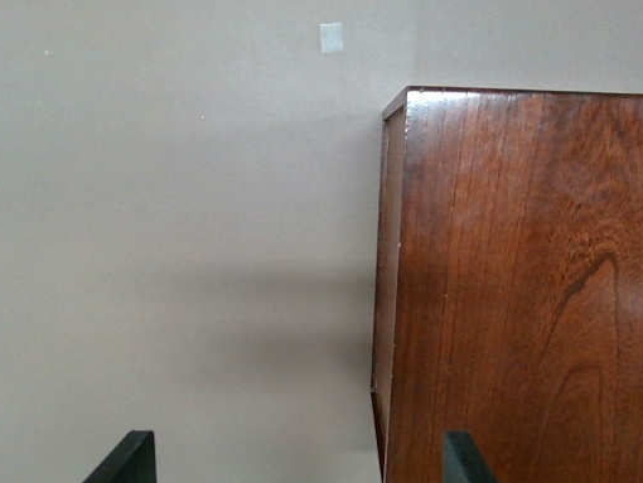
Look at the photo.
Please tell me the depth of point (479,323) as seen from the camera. 36.9 cm
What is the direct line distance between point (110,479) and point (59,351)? 56.3 cm
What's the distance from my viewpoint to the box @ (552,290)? 36.3 cm
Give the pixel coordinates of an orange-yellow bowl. Not in this picture
